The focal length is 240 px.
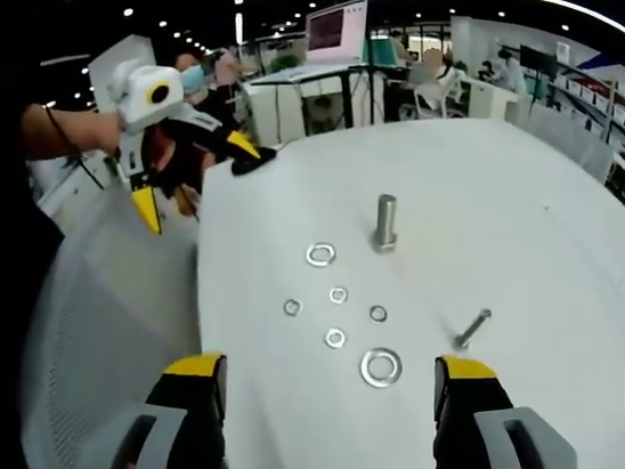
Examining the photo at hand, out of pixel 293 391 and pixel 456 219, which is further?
pixel 456 219

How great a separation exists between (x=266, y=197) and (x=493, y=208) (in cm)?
36.7

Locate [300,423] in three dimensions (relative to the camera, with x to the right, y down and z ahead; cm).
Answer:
(-1.1, 14.4, 14.4)

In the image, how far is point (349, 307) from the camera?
0.22 metres

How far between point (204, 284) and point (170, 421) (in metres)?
0.23

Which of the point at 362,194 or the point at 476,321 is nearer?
the point at 476,321

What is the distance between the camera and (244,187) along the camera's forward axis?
1.398 ft

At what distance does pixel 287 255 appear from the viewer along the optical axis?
284mm

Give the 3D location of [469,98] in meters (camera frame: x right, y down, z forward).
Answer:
(1.814, -1.658, 2.085)

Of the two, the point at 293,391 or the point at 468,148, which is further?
the point at 468,148

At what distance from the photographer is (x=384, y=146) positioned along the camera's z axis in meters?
0.49

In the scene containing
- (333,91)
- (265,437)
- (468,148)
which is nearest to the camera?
(265,437)

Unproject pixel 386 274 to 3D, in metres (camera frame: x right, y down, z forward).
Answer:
(0.077, 0.041, 0.243)

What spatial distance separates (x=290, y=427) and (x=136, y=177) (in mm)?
262

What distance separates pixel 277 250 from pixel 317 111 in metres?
2.10

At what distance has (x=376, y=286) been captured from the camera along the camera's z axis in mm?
233

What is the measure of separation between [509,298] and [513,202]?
0.715 ft

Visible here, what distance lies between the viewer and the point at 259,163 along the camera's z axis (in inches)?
18.96

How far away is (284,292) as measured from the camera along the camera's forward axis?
0.24 metres

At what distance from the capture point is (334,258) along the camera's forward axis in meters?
0.27

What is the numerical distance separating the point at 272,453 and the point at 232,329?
0.413 ft

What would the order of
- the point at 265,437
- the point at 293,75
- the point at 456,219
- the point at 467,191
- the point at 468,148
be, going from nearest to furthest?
1. the point at 265,437
2. the point at 456,219
3. the point at 467,191
4. the point at 468,148
5. the point at 293,75

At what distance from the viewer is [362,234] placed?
0.961ft
